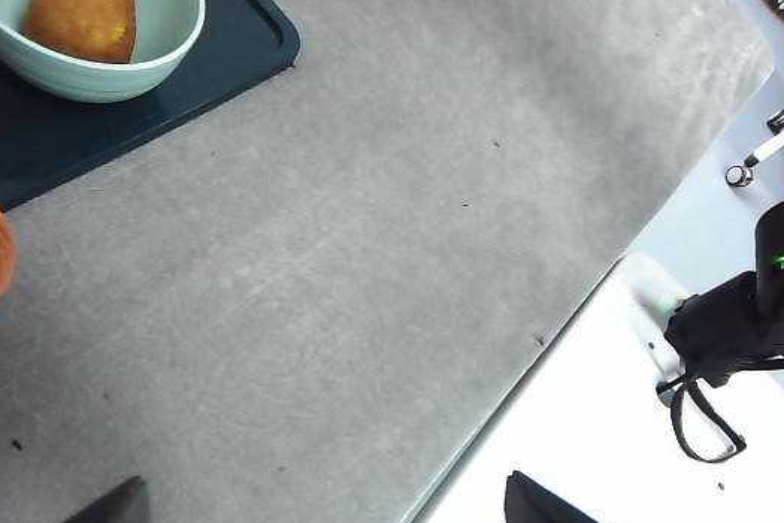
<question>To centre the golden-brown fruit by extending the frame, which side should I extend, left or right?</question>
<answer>left</answer>
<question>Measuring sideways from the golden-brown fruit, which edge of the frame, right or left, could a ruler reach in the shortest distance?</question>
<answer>left</answer>
